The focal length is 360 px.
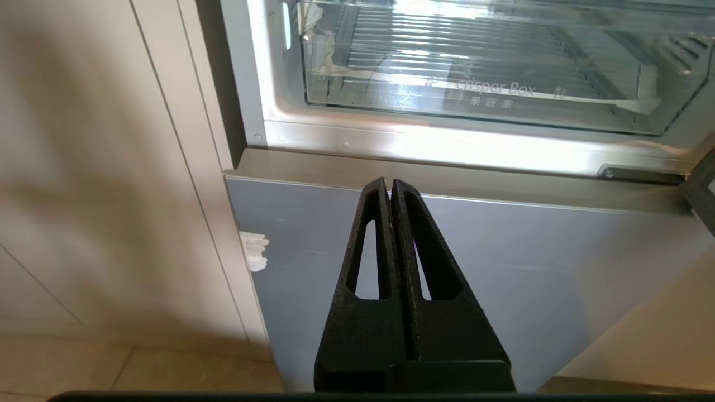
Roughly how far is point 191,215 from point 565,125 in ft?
1.908

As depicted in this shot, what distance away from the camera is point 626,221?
1.430ft

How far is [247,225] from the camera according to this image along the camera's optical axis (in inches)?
19.15

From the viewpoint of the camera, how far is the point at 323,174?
17.41 inches

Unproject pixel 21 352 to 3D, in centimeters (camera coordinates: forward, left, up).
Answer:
(102.7, 97.0, -43.1)

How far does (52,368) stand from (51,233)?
60.1cm

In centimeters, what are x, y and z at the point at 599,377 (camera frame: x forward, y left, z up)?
(101.7, -69.1, -50.2)

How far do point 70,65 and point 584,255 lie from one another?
0.698 metres

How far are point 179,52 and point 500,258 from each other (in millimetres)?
484

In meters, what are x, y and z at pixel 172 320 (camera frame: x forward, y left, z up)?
(0.905, 0.471, -0.299)

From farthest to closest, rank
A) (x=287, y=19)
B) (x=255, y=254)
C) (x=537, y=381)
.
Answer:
(x=537, y=381) > (x=255, y=254) > (x=287, y=19)

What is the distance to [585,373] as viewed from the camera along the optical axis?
1.008m

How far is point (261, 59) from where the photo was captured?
1.309ft

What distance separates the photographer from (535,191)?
1.443 ft

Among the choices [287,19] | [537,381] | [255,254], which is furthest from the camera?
[537,381]

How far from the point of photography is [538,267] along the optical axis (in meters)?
0.506

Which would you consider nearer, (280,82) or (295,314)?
(280,82)

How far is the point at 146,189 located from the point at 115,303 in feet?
1.521

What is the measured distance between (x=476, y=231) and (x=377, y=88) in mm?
222

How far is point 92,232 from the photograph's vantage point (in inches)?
26.24

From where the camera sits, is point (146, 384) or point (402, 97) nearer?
point (402, 97)

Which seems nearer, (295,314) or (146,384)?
(295,314)

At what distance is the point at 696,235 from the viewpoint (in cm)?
44.4
